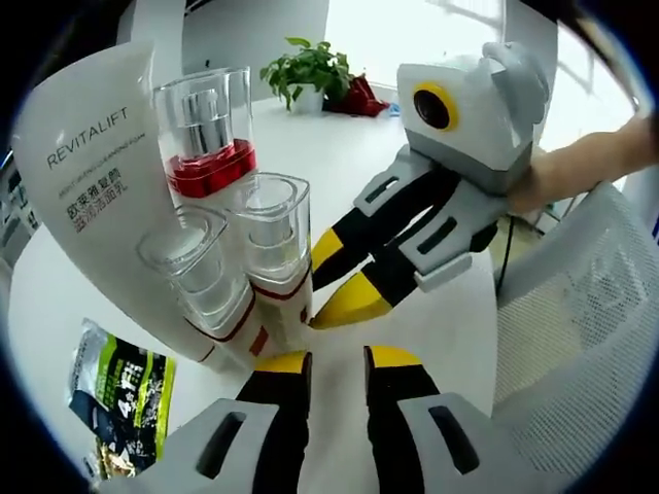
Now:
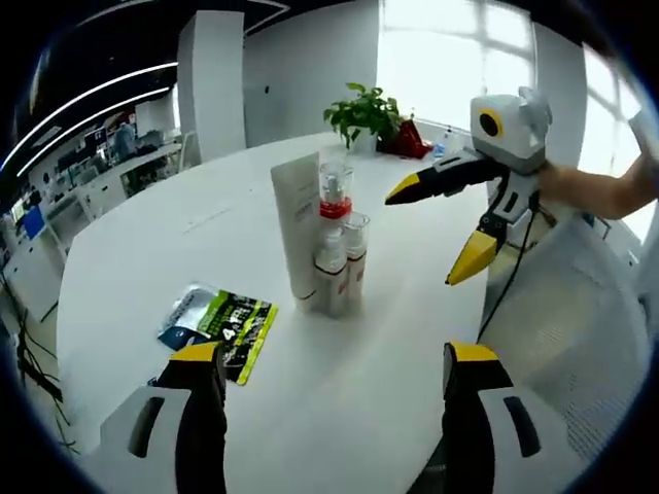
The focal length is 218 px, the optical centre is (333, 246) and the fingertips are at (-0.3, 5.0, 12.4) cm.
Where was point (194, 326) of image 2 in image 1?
[93, 391]
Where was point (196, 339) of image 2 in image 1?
[98, 411]
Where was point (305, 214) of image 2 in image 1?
[97, 204]
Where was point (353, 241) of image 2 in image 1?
[271, 252]
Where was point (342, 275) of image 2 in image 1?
[249, 328]
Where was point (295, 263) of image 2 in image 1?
[147, 315]
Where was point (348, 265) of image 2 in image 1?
[265, 305]
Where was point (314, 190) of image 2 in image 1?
[130, 133]
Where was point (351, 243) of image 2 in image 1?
[266, 258]
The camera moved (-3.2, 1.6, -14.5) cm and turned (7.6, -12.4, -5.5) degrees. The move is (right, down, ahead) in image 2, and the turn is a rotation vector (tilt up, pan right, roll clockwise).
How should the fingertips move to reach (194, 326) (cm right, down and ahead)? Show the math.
In image 1: (93, 391)
Lens distortion: too large to triangulate
Depth ≈ 23.6 cm
Right of the camera ≈ -18.7 cm
Down from the camera ≈ 10.7 cm
From the fingertips = (right, down, depth) - fingertips = (-18.7, 10.7, 23.6) - (-0.3, 5.0, 12.4) = (-18.4, 5.7, 11.2) cm
Would the fingertips close on that exact spot? no
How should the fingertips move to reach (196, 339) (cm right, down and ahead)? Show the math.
In image 1: (98, 411)
Lens distortion: too large to triangulate
Depth ≈ 22.1 cm
Right of the camera ≈ -17.7 cm
Down from the camera ≈ 11.9 cm
From the fingertips = (right, down, depth) - fingertips = (-17.7, 11.9, 22.1) - (-0.3, 5.0, 12.4) = (-17.4, 6.9, 9.7) cm
Would the fingertips close on that exact spot? no
